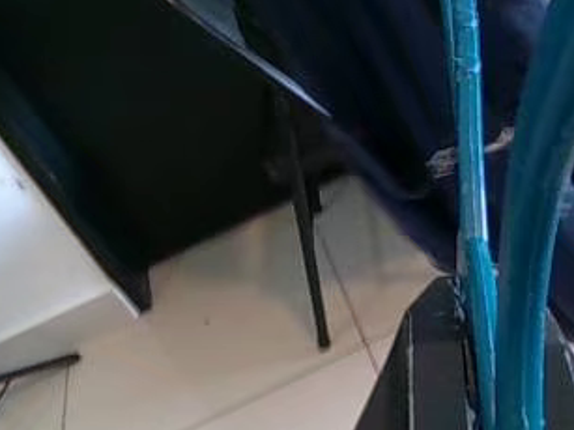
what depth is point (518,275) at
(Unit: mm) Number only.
63
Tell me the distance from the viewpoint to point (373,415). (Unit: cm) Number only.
7.7
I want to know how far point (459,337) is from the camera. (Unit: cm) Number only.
8.2
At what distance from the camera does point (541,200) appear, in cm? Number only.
6.0
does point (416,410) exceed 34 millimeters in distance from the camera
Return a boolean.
true
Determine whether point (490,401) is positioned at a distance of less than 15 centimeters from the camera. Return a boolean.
true
